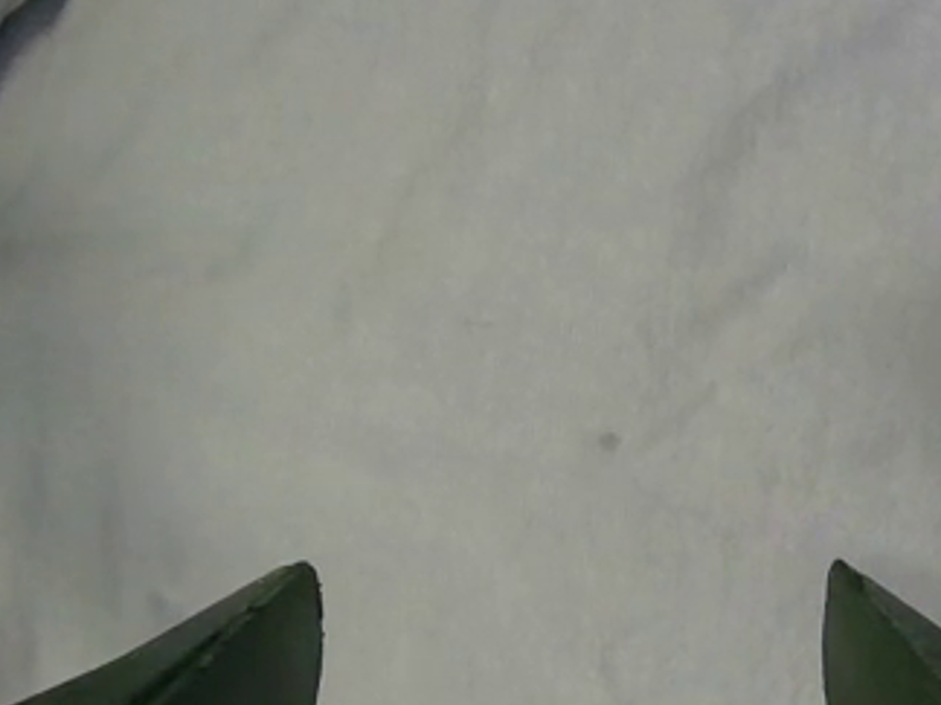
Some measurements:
### Verify: TCP axis passes within 0.04 m of the lavender cloth located at (588, 207).
1. No 2. Yes
2

### Along the direction of approach, how far does the lavender cloth located at (588, 207) lie ahead of the tips?
1. 0.209 m 2. 0.107 m
2

